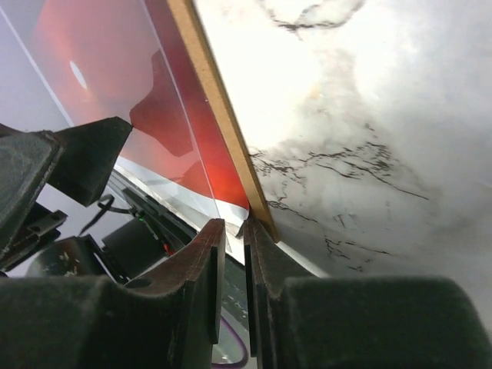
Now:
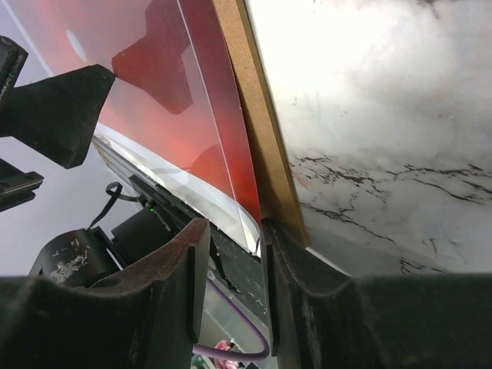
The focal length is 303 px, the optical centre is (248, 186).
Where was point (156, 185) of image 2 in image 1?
[146, 196]
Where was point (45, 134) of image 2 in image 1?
moved
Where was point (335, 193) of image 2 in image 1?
[272, 183]
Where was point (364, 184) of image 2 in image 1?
[288, 173]
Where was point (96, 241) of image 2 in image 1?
[86, 248]
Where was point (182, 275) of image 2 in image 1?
on the gripper
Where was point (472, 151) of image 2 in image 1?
[342, 136]
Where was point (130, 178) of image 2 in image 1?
[123, 191]
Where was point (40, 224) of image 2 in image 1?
hidden
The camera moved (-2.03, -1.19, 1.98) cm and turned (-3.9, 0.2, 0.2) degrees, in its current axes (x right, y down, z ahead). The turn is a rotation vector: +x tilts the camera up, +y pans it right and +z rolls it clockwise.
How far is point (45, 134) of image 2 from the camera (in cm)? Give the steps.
Same point in image 1: it moved, so can't triangulate
Estimated depth ≈ 21.0 cm
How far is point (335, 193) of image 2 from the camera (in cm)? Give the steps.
Same point in image 1: (272, 183)
Lens distortion: small
Without the rotation = (272, 183) rotated by (3.9, -0.2, -0.2) degrees = (271, 162)
Shift in x = 271 - 335 = -64 px
Pixels from centre = 271 - 248 = 23 px
Depth = (focal length × move right - pixels from centre × move ahead) / shift = (303 × (-2.03) - 23 × 1.98) / (-64) = (-615.09 - 45.54) / (-64) = -660.63 / (-64) = 10.3 cm
